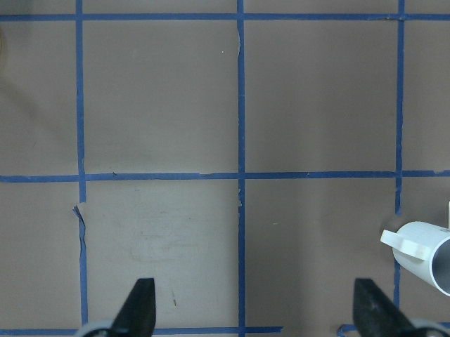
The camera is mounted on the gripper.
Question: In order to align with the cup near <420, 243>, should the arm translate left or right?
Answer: right

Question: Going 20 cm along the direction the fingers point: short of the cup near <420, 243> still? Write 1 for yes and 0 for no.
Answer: 1

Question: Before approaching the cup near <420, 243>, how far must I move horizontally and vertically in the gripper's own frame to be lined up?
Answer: right by 24.0 cm, down by 6.7 cm

